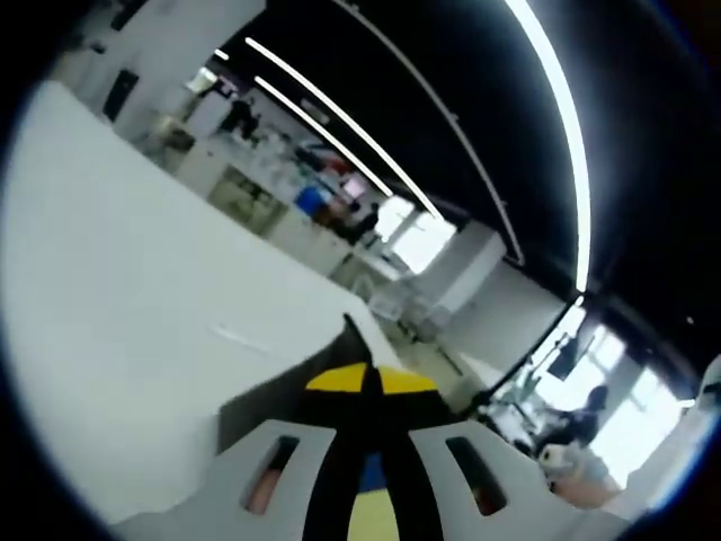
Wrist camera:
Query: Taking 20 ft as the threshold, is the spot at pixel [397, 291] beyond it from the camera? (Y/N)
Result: N
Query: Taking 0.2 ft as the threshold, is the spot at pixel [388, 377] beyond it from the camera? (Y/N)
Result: Y
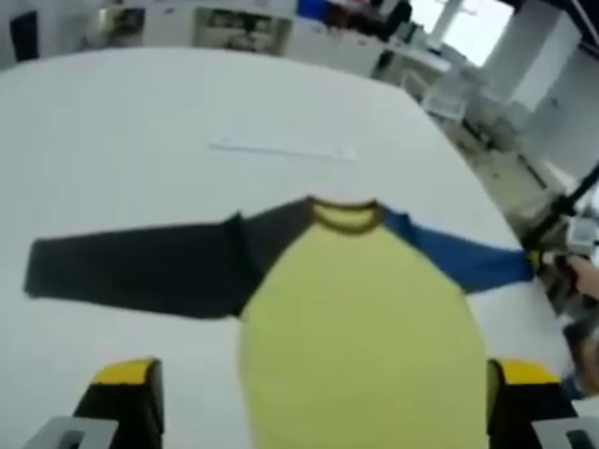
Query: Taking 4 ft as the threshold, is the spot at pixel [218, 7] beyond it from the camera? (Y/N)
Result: Y
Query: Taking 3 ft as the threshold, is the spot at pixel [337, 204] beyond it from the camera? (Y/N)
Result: N
